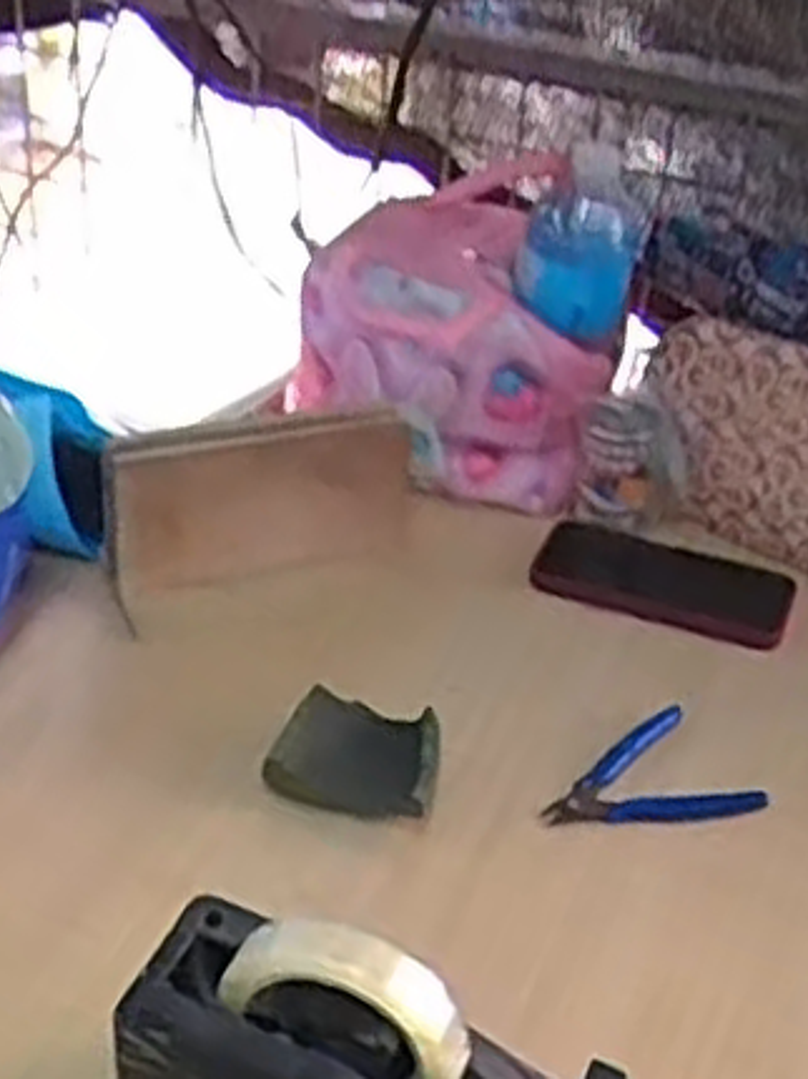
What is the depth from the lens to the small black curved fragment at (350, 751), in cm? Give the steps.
Edges: (267, 751), (436, 786)
Actual span parallel to the image plane ≈ 10.0 cm
Span in the image = √((436 - 267)² + (786 - 751)²) = 173 px
Focal length ≈ 1520 px
Distance = focal length · actual span / span in the image = 1520 · 10.0 / 173 = 87.9 cm
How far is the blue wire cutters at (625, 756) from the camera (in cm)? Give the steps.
Edges: (541, 810), (767, 805)
Actual span parallel to the image plane ≈ 13.1 cm
Span in the image = √((767 - 541)² + (810 - 805)²) = 226 px
Distance = focal length · actual span / span in the image = 1520 · 13.1 / 226 = 88.1 cm
